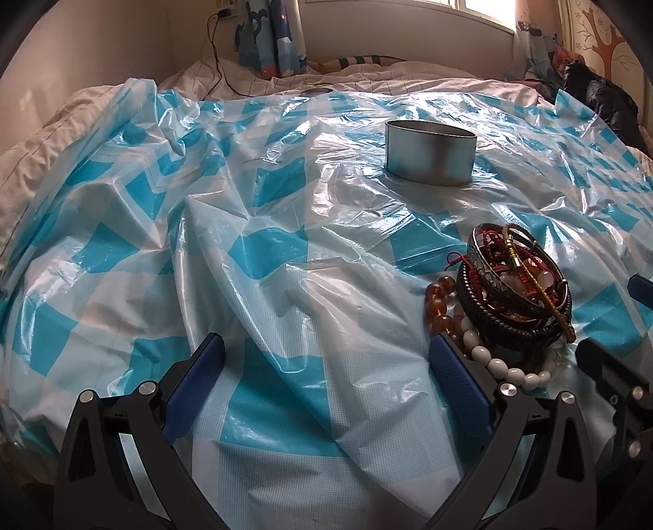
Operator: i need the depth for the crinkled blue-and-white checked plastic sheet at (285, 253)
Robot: Approximately 5.8 inches
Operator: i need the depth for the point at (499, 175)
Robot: Approximately 8.9 inches
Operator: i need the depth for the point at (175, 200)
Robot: Approximately 9.9 inches
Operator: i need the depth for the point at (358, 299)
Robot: Approximately 4.5 inches
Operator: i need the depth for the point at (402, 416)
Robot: Approximately 3.0 inches
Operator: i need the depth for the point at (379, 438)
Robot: Approximately 2.9 inches
